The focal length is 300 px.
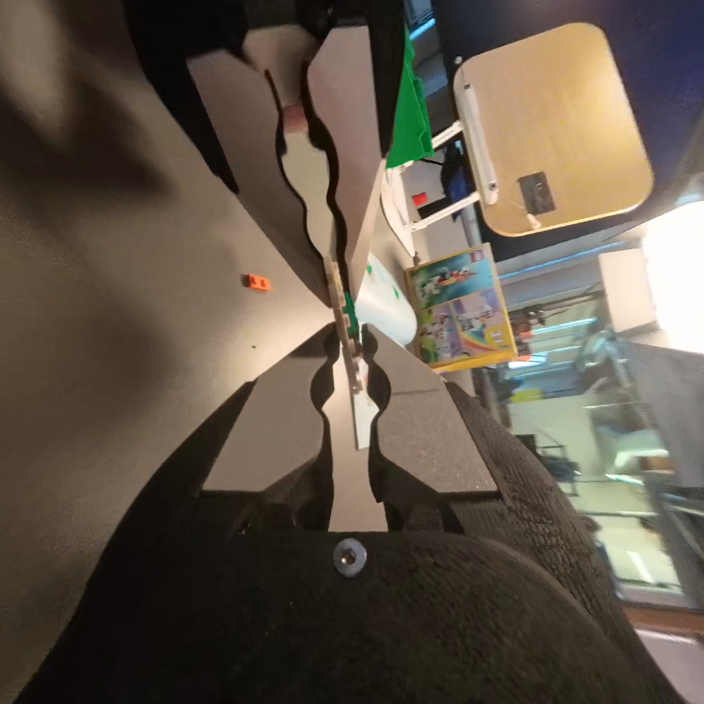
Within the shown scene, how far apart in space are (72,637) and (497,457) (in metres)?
0.084

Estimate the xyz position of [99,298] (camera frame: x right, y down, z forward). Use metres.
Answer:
(-0.095, -0.020, 0.111)

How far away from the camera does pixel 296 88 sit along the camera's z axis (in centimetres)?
13.0

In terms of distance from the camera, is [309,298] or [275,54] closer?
[275,54]

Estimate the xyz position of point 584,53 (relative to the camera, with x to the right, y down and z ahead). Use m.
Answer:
(0.379, -0.486, 0.481)

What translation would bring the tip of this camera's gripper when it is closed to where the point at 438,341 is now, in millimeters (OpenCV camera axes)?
(138, -4, 318)

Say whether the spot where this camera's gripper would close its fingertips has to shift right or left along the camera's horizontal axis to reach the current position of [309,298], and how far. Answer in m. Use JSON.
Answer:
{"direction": "left", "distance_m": 0.034}

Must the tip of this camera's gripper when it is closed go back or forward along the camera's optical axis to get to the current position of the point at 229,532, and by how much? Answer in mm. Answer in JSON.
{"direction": "back", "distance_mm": 96}

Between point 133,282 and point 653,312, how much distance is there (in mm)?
894

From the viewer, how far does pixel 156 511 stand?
0.061 metres

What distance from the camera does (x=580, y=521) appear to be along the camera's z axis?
5.9 cm

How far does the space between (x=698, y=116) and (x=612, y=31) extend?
2.085ft

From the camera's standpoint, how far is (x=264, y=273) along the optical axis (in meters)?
0.197

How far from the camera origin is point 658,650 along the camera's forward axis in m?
4.340

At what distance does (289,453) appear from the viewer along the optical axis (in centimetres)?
7.3

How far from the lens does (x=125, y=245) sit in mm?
123

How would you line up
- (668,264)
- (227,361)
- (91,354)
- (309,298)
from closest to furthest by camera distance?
1. (91,354)
2. (227,361)
3. (309,298)
4. (668,264)

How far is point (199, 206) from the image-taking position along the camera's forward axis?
161 mm

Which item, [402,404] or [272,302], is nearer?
[402,404]

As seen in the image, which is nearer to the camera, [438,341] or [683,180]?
[438,341]

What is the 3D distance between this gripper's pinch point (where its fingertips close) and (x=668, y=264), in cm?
74.3

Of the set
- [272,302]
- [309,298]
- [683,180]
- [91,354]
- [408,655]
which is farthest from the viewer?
[683,180]

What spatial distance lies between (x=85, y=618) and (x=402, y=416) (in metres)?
0.071

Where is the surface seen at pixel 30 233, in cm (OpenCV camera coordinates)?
(-10.6, -3.9, 9.7)

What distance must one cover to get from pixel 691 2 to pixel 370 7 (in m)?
1.793

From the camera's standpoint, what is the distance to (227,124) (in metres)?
0.108

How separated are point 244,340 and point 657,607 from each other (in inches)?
221.32
